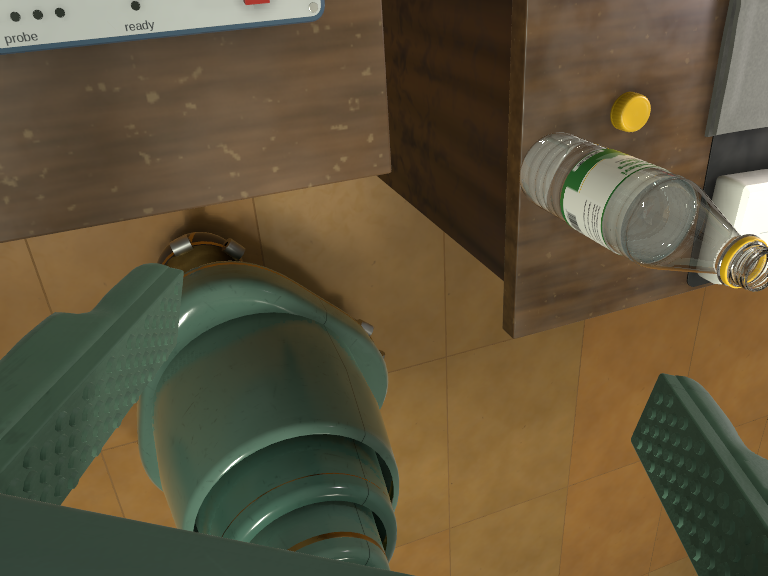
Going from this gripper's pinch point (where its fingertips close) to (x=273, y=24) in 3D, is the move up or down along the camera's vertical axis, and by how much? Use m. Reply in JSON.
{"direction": "up", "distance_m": 0.147}

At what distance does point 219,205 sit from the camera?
1223 millimetres

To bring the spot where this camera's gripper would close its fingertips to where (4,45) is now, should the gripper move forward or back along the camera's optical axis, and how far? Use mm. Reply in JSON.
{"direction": "forward", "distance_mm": 132}

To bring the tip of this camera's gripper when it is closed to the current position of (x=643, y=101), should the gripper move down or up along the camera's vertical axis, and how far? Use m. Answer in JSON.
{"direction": "up", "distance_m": 0.169}

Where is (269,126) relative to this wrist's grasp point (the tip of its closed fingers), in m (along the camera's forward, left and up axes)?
(0.243, 0.077, 0.115)

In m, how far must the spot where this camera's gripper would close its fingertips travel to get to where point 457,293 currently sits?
1.370

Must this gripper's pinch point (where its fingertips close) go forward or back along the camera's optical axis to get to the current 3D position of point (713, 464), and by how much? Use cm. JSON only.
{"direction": "back", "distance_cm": 3.0}

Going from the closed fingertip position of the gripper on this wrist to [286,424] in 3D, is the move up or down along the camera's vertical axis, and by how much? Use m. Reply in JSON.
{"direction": "down", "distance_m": 0.162}

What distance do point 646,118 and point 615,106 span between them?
2.9 centimetres

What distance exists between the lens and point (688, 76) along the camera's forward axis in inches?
21.68

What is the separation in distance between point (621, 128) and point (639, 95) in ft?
0.094

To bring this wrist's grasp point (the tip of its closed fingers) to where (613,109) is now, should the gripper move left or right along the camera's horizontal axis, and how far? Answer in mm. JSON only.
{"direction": "right", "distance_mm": 182}

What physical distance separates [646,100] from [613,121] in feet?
0.097

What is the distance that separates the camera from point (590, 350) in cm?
175.6

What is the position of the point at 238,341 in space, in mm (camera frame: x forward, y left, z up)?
(990, 223, -82)

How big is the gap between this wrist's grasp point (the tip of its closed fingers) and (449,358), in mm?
1455

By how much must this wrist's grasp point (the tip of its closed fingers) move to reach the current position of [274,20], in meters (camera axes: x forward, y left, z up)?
(0.167, 0.061, 0.148)

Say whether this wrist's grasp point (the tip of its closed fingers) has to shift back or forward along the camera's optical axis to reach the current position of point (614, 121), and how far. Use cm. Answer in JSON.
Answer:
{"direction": "forward", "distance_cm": 38.6}

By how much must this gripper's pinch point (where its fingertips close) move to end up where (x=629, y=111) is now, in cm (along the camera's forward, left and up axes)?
(37.8, -19.3, 16.1)

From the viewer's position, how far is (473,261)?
148.9 centimetres
